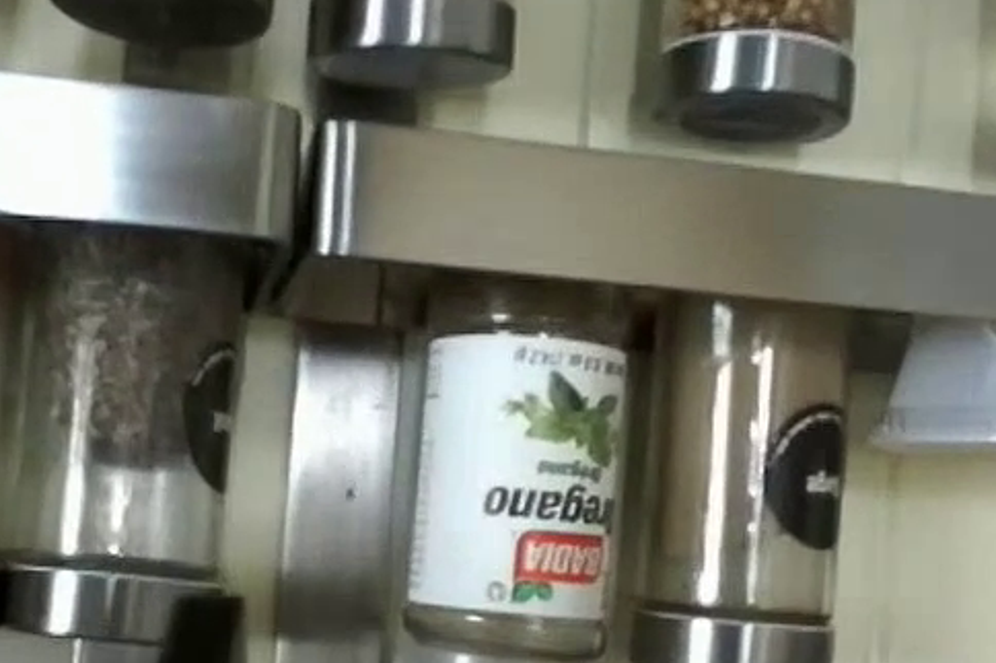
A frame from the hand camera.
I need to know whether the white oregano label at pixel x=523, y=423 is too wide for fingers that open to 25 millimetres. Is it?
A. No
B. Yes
B.
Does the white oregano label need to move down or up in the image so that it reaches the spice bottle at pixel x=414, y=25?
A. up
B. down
A.
